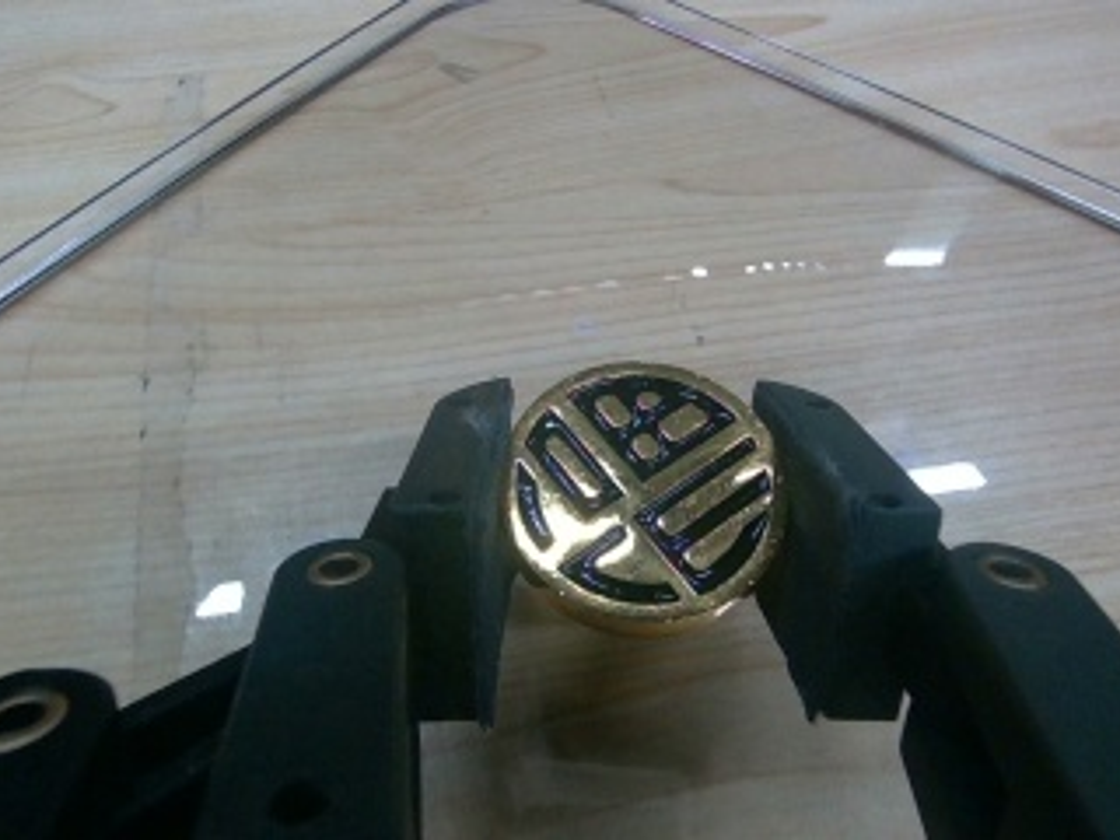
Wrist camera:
Quick one: is the round gold disc under 1.4 centimeters wide?

No

Please report the distance between the lens and the round gold disc.

7.5 centimeters

